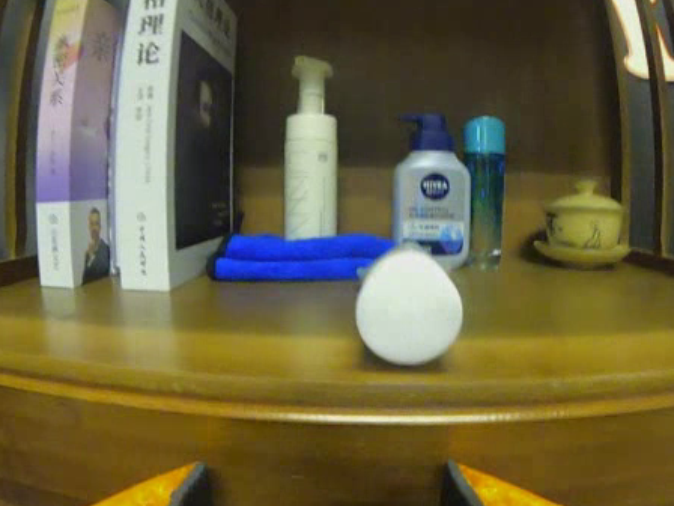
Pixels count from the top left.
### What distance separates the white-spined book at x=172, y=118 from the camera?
approximately 11.6 in

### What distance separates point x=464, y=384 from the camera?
approximately 6.0 in

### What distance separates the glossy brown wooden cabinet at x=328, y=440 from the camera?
approximately 5.6 in

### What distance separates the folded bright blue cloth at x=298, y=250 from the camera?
approximately 13.3 in

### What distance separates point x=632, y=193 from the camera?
approximately 18.0 in

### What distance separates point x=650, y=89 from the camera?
approximately 14.9 in

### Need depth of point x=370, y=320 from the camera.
approximately 6.6 in

